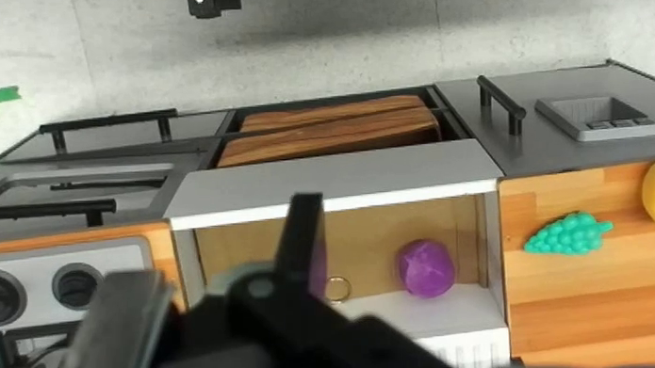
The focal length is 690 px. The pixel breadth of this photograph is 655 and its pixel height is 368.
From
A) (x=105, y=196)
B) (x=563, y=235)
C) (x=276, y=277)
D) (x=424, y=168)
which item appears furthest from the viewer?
(x=105, y=196)

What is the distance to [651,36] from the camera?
4.085 feet

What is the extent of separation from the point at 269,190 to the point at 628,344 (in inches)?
16.86

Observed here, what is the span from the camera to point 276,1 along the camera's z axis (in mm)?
1213

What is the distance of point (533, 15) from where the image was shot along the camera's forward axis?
48.68 inches

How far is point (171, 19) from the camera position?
3.996 ft

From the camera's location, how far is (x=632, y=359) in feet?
2.439

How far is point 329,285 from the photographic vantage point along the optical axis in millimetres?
823

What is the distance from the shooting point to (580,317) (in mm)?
726

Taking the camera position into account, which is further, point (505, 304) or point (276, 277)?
point (505, 304)

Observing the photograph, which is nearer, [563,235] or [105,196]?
[563,235]

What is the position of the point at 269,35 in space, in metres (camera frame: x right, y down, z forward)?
(-0.103, -0.266, 1.235)

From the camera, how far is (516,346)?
2.431ft

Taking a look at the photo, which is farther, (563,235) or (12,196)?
(12,196)

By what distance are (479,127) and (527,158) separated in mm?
170

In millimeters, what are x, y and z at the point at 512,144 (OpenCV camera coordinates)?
(227, -49, 831)

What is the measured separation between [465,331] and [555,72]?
0.670 meters

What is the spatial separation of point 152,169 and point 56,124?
0.346 m

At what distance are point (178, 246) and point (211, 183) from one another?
0.367 ft

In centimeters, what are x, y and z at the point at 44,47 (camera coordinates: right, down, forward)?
(-48.3, -23.7, 122.9)

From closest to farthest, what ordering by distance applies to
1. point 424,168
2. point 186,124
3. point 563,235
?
1. point 563,235
2. point 424,168
3. point 186,124

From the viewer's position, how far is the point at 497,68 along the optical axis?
4.178 feet

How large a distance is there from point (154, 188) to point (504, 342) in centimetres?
44.8
